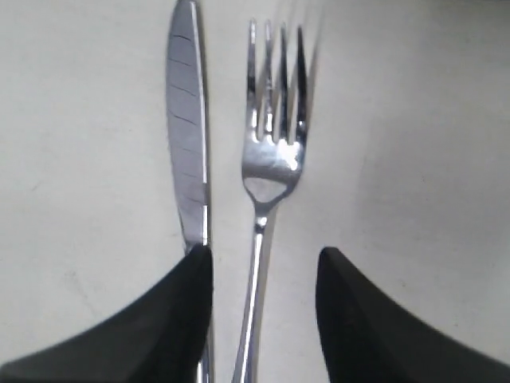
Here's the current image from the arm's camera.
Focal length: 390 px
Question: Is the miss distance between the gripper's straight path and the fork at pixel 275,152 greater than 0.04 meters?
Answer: No.

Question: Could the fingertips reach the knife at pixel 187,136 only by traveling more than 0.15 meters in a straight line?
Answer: No.

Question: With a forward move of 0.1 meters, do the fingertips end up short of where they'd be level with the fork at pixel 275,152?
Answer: No.

